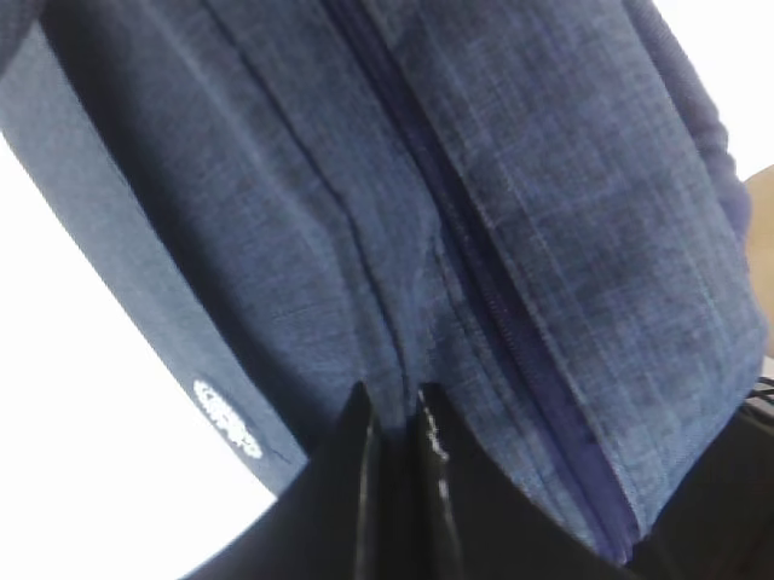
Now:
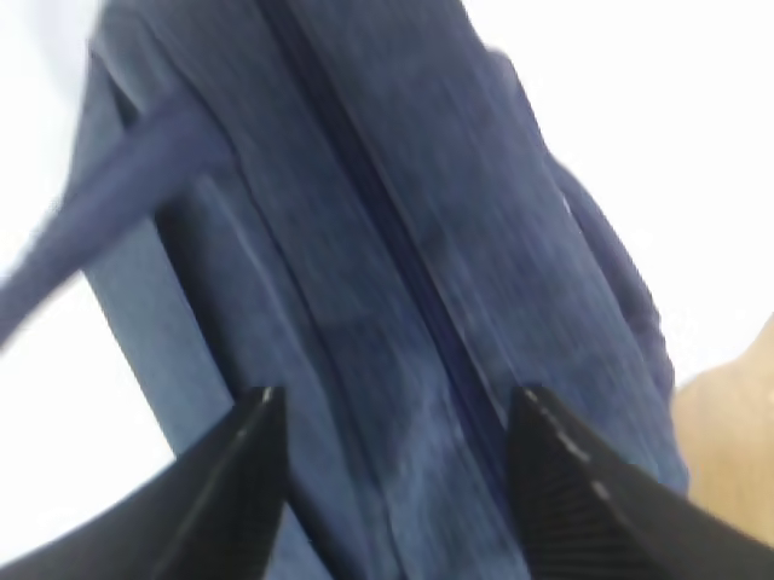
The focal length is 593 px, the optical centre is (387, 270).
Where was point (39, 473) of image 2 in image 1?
[89, 467]
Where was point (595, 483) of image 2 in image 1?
on the gripper
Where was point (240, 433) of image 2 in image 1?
on the gripper
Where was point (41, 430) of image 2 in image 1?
[83, 423]
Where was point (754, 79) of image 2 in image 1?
out of view
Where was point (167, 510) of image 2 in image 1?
on the gripper
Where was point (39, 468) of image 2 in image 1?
[88, 462]
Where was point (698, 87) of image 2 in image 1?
out of view
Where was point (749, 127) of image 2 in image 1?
out of view
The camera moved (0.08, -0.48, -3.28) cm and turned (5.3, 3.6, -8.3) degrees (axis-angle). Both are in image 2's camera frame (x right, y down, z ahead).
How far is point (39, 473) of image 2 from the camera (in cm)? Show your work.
Match in image 1: (89, 467)
Lens distortion: small
With the camera's turn undone = (89, 467) rotated by (-5.3, -3.6, 8.3) degrees = (-2, 487)
Disparity in x = -2 - 39 = -41 px
Pixels from centre = -2 - 387 = -389 px
Depth = (focal length · move right - pixels from centre · move ahead) / disparity = (593 · 0.08 - (-389) · (-3.28)) / (-41) = (47.44 - 1275.92) / (-41) = -1228.48 / (-41) = 30.0 cm
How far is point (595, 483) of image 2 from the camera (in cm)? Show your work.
Match in image 1: it moves with the camera, so can't triangulate
Estimated depth ≈ 8.1 cm
